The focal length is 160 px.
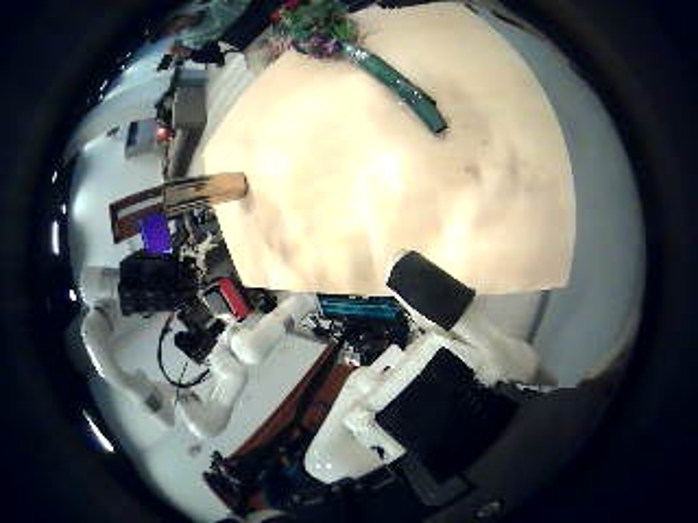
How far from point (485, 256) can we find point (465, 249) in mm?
45

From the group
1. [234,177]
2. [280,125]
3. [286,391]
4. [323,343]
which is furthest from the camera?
[323,343]

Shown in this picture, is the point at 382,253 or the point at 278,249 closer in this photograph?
the point at 382,253

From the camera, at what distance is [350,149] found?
0.31 metres

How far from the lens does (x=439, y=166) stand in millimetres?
251

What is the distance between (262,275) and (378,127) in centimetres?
66.0

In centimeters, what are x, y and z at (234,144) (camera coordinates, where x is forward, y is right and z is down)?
(46.5, -41.4, -42.3)

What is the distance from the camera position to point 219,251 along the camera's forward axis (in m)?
2.07

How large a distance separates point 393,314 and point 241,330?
47.0 cm

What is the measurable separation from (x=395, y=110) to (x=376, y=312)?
0.53 meters

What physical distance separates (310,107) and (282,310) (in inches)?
23.61

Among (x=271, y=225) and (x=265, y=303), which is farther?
(x=265, y=303)

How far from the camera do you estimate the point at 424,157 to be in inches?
10.13

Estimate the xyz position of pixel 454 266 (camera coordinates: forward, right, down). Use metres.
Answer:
(0.304, 0.228, 0.019)

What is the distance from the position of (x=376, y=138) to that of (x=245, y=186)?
0.46 m

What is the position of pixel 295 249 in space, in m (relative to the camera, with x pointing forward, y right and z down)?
(0.501, -0.153, -0.025)

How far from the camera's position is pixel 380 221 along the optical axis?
1.133 feet

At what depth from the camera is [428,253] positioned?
1.055 feet

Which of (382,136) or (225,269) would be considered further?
(225,269)

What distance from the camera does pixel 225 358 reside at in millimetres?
363

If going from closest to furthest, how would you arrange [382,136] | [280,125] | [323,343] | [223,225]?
[382,136]
[280,125]
[223,225]
[323,343]

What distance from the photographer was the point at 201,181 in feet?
1.18

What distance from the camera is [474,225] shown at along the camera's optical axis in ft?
0.85
